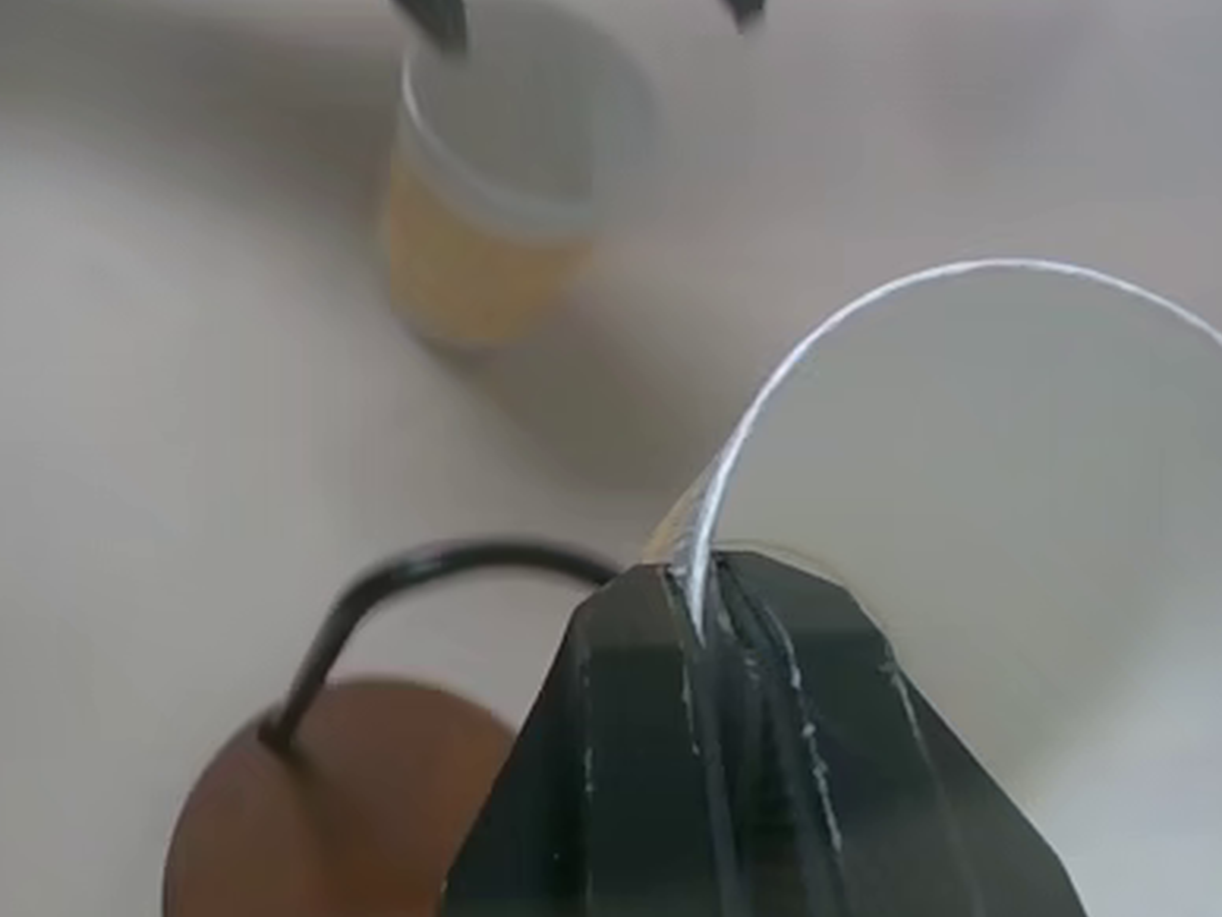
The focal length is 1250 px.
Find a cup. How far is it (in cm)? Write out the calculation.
Pixel: (461, 244)
Edge pixels: (495, 346), (544, 3)
Span in the image = √((544 − 495)² + (346 − 3)²) = 346 px
True span ≈ 10.0 cm
Depth = focal length × true span / span in the image = 1250 × 10.0 / 346 = 36.1 cm
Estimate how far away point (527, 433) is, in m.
0.382
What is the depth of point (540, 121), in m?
0.336
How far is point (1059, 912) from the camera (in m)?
0.064
